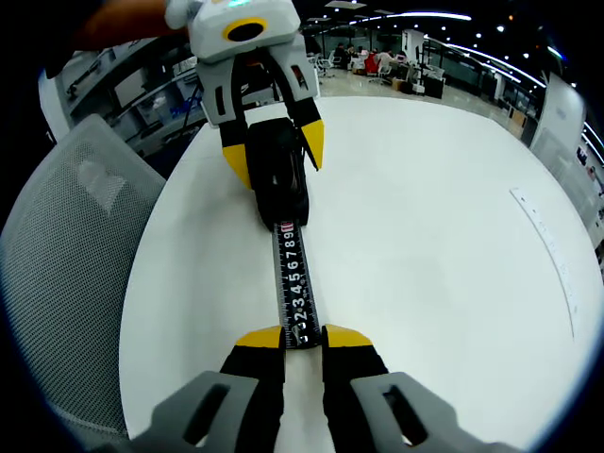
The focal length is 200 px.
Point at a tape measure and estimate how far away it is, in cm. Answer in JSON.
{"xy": [300, 325], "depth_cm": 12.1}
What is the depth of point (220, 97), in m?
0.13
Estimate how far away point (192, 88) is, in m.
0.80
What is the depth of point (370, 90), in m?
3.11
